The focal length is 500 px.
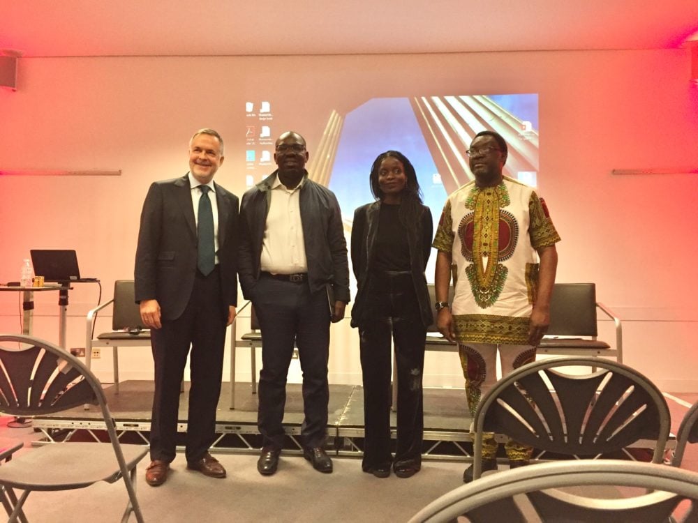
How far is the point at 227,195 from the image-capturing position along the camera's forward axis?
2.62 meters

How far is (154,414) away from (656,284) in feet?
14.0

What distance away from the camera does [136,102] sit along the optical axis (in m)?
4.79

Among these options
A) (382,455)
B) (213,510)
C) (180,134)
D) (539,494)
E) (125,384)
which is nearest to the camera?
(539,494)

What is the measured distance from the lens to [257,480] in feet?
8.10

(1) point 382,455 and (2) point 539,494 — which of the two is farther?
(1) point 382,455

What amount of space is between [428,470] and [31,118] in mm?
4893

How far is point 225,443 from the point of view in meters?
3.02

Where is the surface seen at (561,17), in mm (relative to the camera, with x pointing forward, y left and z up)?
(3977, -1702, 1954)

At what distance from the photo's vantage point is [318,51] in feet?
15.1

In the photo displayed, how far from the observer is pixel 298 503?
2.20m

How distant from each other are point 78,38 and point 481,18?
11.5 feet

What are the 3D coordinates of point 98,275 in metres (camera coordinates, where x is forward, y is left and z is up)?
(4.76, 2.40, -0.13)

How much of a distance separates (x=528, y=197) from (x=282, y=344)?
1373 mm

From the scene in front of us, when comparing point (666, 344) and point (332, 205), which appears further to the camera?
point (666, 344)

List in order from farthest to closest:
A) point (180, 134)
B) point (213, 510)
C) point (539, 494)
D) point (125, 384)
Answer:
point (180, 134) → point (125, 384) → point (213, 510) → point (539, 494)

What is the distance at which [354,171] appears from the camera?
14.9ft

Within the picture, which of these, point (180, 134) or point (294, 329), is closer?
point (294, 329)

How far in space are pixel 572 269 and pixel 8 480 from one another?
434 cm

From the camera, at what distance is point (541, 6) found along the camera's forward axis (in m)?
3.81

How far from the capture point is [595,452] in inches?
51.0

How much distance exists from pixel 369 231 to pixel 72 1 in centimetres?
316

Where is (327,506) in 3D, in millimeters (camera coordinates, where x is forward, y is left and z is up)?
(2174, 96, -1074)
